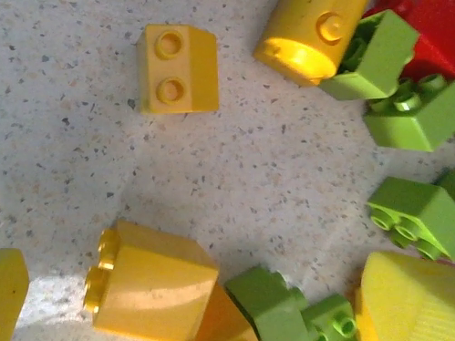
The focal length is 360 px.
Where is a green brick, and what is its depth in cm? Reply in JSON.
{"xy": [289, 314], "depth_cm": 14.2}
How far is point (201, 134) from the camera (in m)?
0.16
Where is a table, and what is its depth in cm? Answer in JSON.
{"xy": [5, 101], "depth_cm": 14.0}
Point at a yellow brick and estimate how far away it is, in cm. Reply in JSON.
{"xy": [153, 286], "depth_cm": 12.6}
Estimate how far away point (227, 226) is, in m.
0.17
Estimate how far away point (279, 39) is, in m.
0.15
